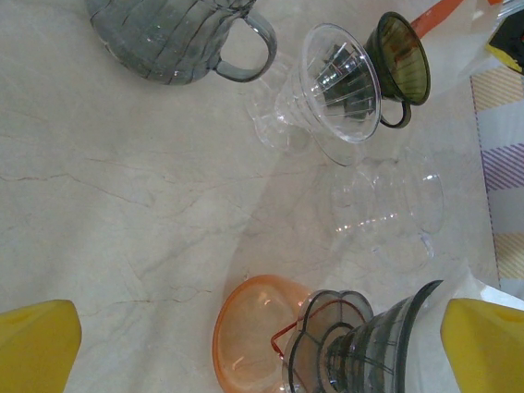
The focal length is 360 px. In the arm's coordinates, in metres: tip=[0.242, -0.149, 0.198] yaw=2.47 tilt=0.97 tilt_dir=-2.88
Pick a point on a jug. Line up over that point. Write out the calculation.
Jug: pixel (163, 13)
Spot straight below the gripper: (70, 297)
Offset right in the image ≈ 0.016 m
Offset up in the image ≈ 0.173 m
Image right, in the arm's axes = (cos(yaw), sin(yaw)) = (cos(2.47), sin(2.47)) = (-0.783, 0.622)
Image up, in the arm's axes = (-sin(yaw), cos(yaw)) = (-0.622, -0.783)
Move = offset right × image right + offset up × image up = 0.016 × (-0.783, 0.622) + 0.173 × (-0.622, -0.783) = (-0.120, -0.126) m
Target = tip + move = (0.242, -0.149) + (-0.120, -0.126) = (0.122, -0.275) m
Distance to move = √((-0.120)² + (-0.126)²) = 0.174 m
Lined up to begin with (within 0.02 m)? 0.174 ≥ 0.02, so no
